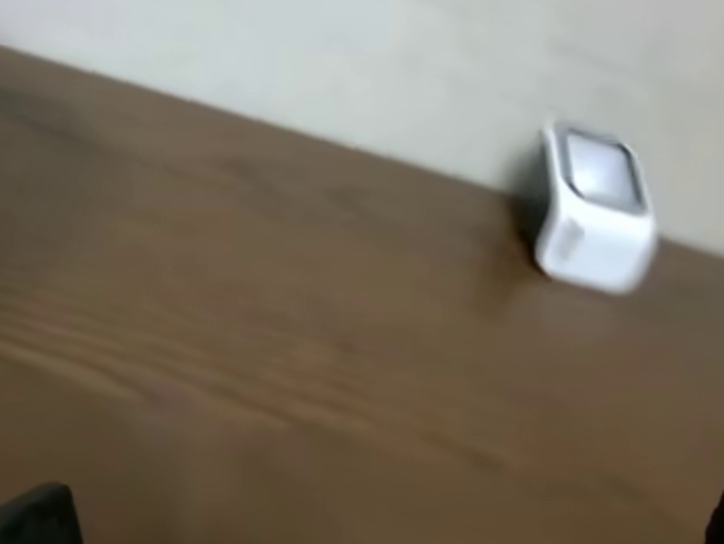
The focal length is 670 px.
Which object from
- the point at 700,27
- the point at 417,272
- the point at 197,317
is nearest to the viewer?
the point at 197,317

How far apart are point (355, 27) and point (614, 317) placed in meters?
0.306

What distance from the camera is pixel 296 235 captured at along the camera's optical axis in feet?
1.489

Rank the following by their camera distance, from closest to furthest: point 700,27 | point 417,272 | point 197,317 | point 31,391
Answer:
point 31,391
point 197,317
point 417,272
point 700,27

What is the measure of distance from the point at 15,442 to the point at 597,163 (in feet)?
1.451

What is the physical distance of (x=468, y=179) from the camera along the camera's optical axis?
61.6cm

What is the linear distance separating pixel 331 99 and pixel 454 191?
5.22 inches

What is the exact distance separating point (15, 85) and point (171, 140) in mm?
121

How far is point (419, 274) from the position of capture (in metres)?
0.461

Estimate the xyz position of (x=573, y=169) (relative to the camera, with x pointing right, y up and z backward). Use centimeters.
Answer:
(16.4, 8.0, -51.1)

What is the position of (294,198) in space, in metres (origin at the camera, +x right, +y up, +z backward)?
(-0.049, 0.054, -0.494)

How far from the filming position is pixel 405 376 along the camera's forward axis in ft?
1.216

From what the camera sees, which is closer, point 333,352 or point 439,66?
point 333,352

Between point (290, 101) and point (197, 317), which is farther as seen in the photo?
point (290, 101)

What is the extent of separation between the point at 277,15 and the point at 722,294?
17.91 inches

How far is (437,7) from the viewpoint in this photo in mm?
534

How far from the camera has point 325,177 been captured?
1.750 feet

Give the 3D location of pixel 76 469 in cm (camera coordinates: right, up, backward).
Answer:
(-11.2, -7.8, -26.6)

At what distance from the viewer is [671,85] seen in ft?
1.859

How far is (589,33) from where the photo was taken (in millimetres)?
545

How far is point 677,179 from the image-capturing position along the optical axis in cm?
61.6

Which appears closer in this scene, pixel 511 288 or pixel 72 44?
pixel 511 288

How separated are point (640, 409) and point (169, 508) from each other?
291 millimetres
